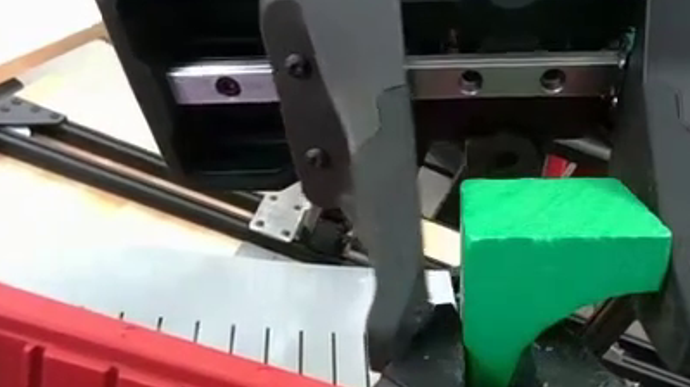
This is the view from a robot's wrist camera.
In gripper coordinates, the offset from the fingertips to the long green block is 1.0 cm to the right, 2.6 cm up and 1.8 cm back.
